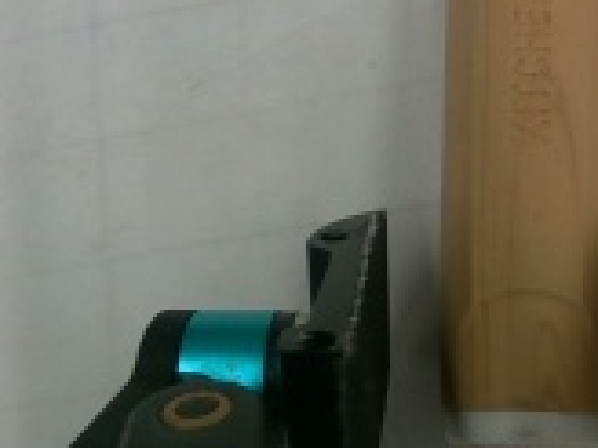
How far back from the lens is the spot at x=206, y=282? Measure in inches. 4.7in
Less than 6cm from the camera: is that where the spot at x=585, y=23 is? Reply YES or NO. NO
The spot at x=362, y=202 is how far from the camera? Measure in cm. 11.7cm
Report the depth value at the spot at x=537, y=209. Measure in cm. 9.2cm
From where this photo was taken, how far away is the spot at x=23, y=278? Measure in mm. 127mm
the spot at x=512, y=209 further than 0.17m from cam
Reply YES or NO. NO
